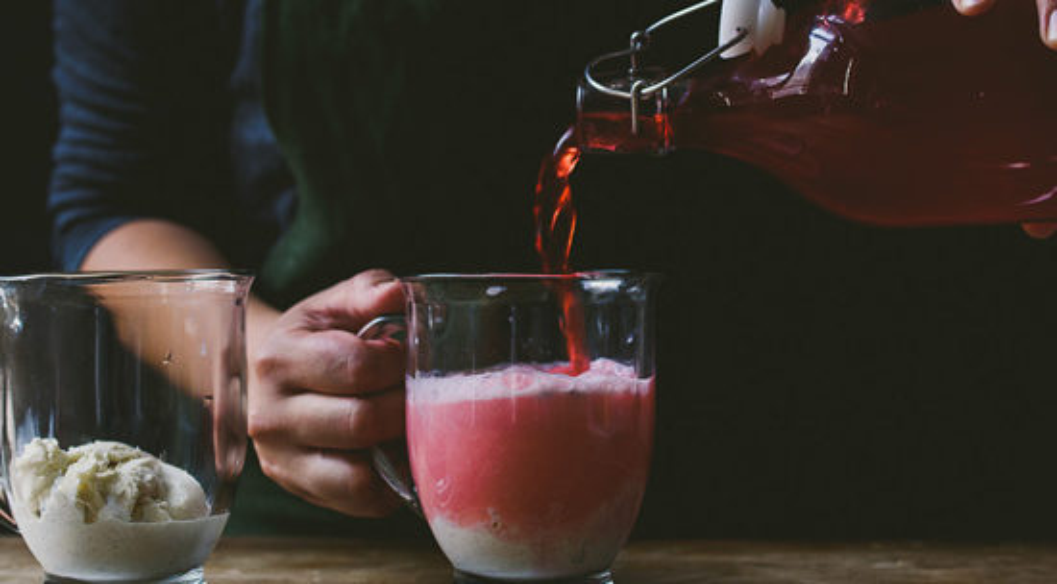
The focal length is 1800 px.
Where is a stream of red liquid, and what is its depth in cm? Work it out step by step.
Position in the image: (562, 243)
Edges: (558, 141), (573, 373)
Span in the image = √((573 − 558)² + (373 − 141)²) = 232 px
Physical span ≈ 8.7 cm
Depth = focal length × physical span ÷ span in the image = 1800 × 8.7 ÷ 232 = 67.5 cm
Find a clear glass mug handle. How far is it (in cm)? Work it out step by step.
Position in the image: (396, 448)
Edges: (383, 316), (412, 510)
Span in the image = √((412 − 383)² + (510 − 316)²) = 196 px
Physical span ≈ 7.1 cm
Depth = focal length × physical span ÷ span in the image = 1800 × 7.1 ÷ 196 = 65.2 cm
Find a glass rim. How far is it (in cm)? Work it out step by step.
Position in the image: (535, 277)
Edges: (398, 279), (660, 275)
Span in the image = √((660 − 398)² + (279 − 275)²) = 262 px
Physical span ≈ 8.6 cm
Depth = focal length × physical span ÷ span in the image = 1800 × 8.6 ÷ 262 = 59.1 cm
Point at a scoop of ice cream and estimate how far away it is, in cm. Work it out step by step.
Position in the image: (104, 483)
Edges: (12, 469), (204, 498)
Span in the image = √((204 − 12)² + (498 − 469)²) = 194 px
Physical span ≈ 6.4 cm
Depth = focal length × physical span ÷ span in the image = 1800 × 6.4 ÷ 194 = 59.4 cm
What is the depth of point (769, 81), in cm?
63.0
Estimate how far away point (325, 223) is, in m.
0.84
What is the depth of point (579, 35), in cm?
80.0
